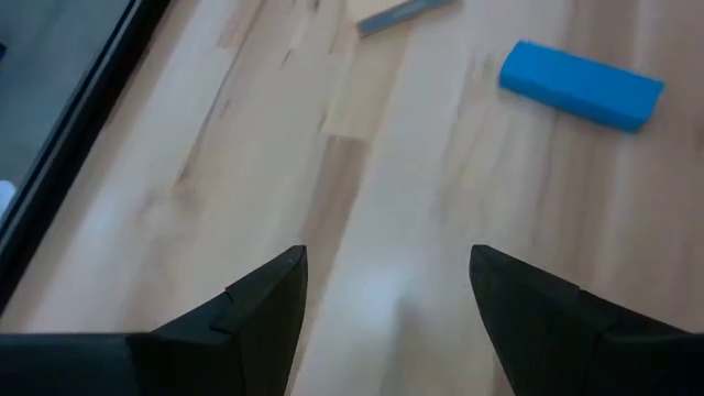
how much do we translate the arm in the plane perpendicular to the gripper's axis to target the blue block @ (592, 89)
[1] 4.4 in to the left, then 1.9 in up
[2] 4.4 in to the left, then 1.9 in down
[3] 4.4 in to the right, then 1.9 in down
[4] 4.4 in to the right, then 1.9 in up
4
What's the distance from my viewpoint to the blue block @ (592, 89)?
[1] 7.2 in
[2] 4.2 in
[3] 21.6 in
[4] 12.5 in
1
